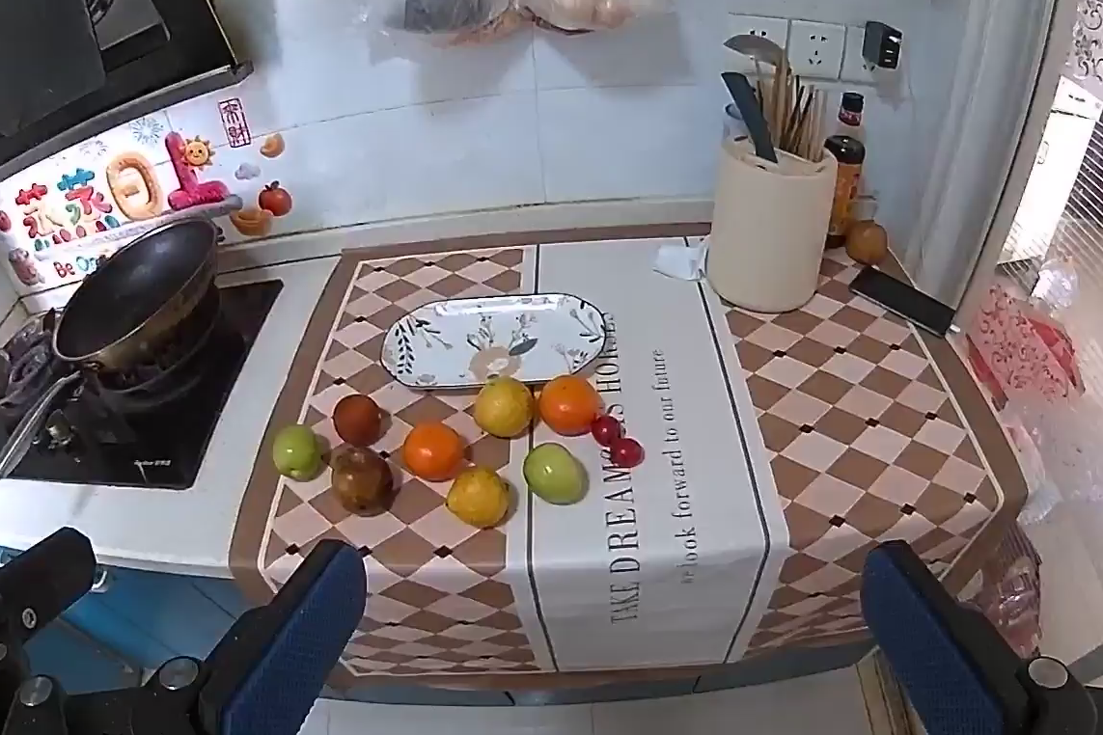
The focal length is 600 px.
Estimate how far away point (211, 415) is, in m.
0.659
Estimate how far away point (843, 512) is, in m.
0.566
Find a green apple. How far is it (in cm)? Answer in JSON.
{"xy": [555, 474], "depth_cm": 56.2}
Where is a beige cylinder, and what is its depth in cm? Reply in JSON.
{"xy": [769, 207], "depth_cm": 67.1}
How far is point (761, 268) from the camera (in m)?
0.731
